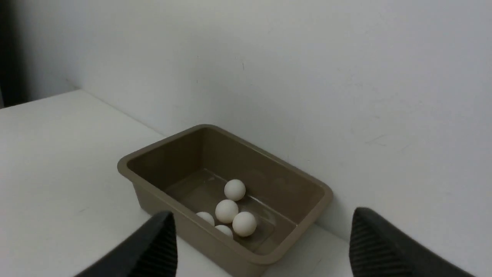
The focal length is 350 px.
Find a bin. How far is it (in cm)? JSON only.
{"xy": [269, 177], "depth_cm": 65.7}
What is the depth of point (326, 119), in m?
0.59
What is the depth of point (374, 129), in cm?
54.5
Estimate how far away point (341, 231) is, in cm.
63.9
